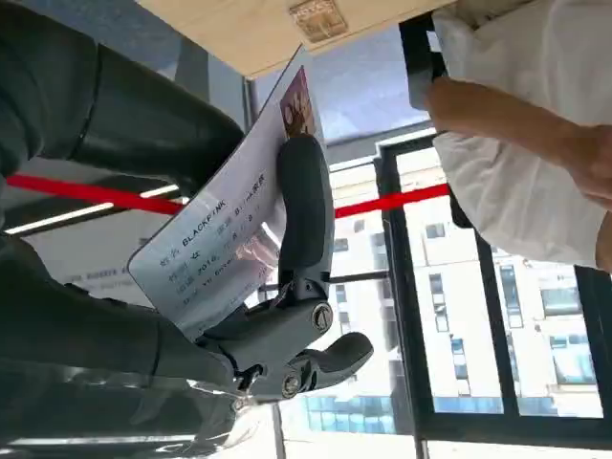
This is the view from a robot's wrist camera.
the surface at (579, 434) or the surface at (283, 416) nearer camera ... surface at (579, 434)
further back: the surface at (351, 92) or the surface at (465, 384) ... surface at (465, 384)
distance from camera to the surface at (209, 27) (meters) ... 0.53
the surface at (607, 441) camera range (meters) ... 2.71
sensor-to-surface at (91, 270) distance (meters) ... 3.57
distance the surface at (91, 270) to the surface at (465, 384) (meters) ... 3.26
